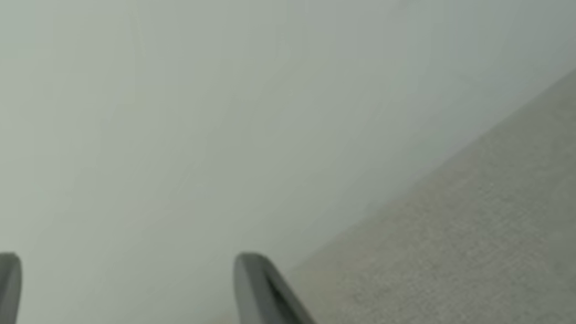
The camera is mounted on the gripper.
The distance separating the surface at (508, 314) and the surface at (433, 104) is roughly thirty-five centimetres.
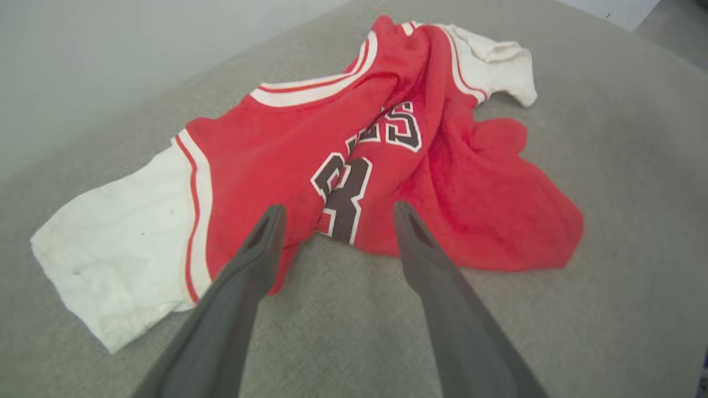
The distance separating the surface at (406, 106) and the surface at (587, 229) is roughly sixteen centimetres.
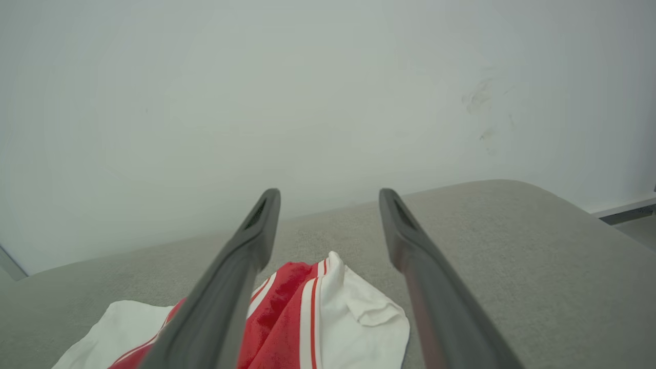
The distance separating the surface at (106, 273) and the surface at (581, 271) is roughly sixty-eight centimetres.
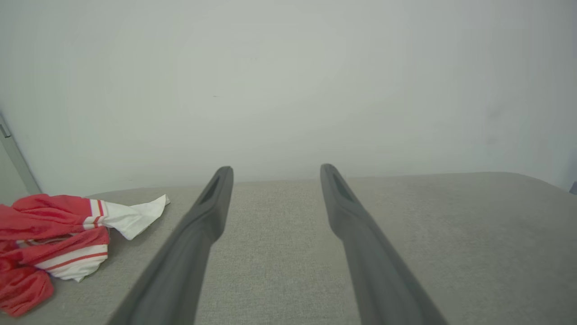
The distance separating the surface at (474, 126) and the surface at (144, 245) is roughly eighty-nine centimetres.
